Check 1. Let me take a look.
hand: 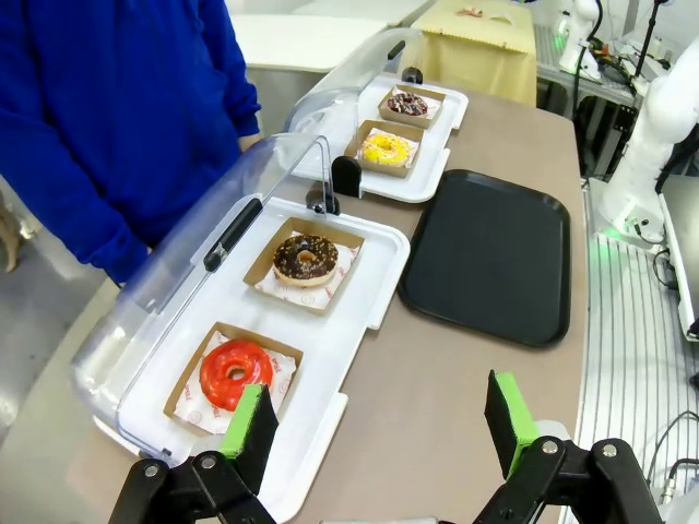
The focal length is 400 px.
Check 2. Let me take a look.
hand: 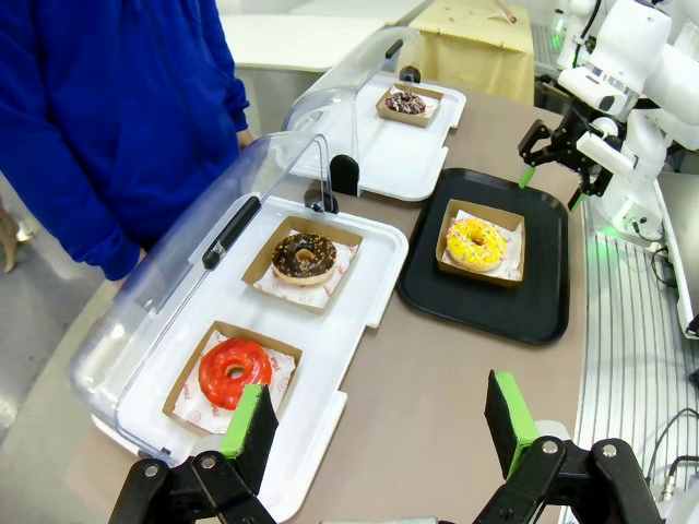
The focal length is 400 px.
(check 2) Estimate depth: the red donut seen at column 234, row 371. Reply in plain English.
The red donut seen at column 234, row 371 sits 457 millimetres from the camera.
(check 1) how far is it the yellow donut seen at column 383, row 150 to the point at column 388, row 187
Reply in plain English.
The vector from the yellow donut seen at column 383, row 150 to the point at column 388, row 187 has a length of 94 millimetres.
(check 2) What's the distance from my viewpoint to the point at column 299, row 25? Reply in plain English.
The point at column 299, row 25 sits 1418 millimetres from the camera.
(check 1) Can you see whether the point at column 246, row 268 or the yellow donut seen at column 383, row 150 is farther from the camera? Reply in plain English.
Between the point at column 246, row 268 and the yellow donut seen at column 383, row 150, the more distant from the lens is the yellow donut seen at column 383, row 150.
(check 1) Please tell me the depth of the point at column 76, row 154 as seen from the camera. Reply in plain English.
From the lens, the point at column 76, row 154 is about 466 millimetres away.
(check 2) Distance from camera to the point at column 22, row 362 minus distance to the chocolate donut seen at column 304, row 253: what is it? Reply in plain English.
With the chocolate donut seen at column 304, row 253 set to zero depth, the point at column 22, row 362 sits at 861 millimetres.
